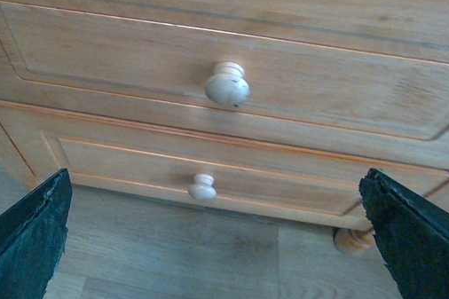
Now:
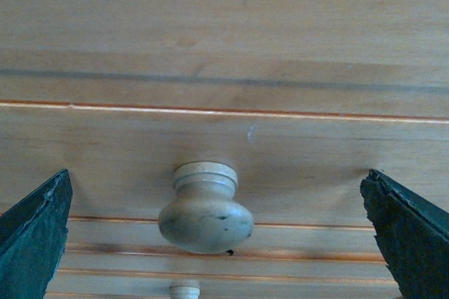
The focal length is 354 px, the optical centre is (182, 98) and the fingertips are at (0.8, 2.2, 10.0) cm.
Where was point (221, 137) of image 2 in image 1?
[237, 47]
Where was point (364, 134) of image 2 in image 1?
[302, 51]
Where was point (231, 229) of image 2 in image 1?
[238, 87]
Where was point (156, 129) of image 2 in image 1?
[210, 40]
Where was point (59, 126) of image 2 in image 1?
[168, 35]
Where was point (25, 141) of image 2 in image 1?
[147, 42]
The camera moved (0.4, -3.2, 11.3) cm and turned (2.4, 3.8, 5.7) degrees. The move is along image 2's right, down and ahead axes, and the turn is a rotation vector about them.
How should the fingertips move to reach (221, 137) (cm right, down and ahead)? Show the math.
Match in image 1: (237, 47)
Lens distortion: small
With the camera's turn undone = (237, 47) rotated by (-2.4, -3.8, -5.7) degrees = (208, 58)
Disparity in y = 58 - 137 = -79 px
Pixels from centre = 58 - 98 = -40 px
Depth = (focal length · move down - pixels from centre · move ahead) / disparity = (354 · (-3.2) - (-40) · 11.3) / (-79) = (-1132.8 - (-452)) / (-79) = -680.8 / (-79) = 8.6 cm
Right of the camera = (x - centre x) · depth / focal length = (221 - 182) · 8.6 / 354 = 0.9 cm
Down from the camera = (y - centre y) · depth / focal length = (137 - 98) · 8.6 / 354 = 0.9 cm
From the fingertips = (right, down, depth) - fingertips = (0.9, 0.9, 8.6) - (0.8, 2.2, 10.0) = (0.1, -1.3, -1.4) cm
Between the fingers? no
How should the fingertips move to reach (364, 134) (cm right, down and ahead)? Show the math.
Match in image 1: (302, 51)
Lens distortion: small
With the camera's turn undone = (302, 51) rotated by (-2.4, -3.8, -5.7) degrees = (271, 57)
Disparity in x = 271 - 364 = -93 px
Pixels from centre = 271 - 182 = 89 px
Depth = (focal length · move right - pixels from centre · move ahead) / disparity = (354 · 0.4 - 89 · 11.3) / (-93) = (141.6 - 1005.7) / (-93) = -864.1 / (-93) = 9.3 cm
Right of the camera = (x - centre x) · depth / focal length = (364 - 182) · 9.3 / 354 = 4.8 cm
Down from the camera = (y - centre y) · depth / focal length = (134 - 98) · 9.3 / 354 = 0.9 cm
From the fingertips = (right, down, depth) - fingertips = (4.8, 0.9, 9.3) - (0.8, 2.2, 10.0) = (4.0, -1.3, -0.7) cm
Between the fingers? maybe
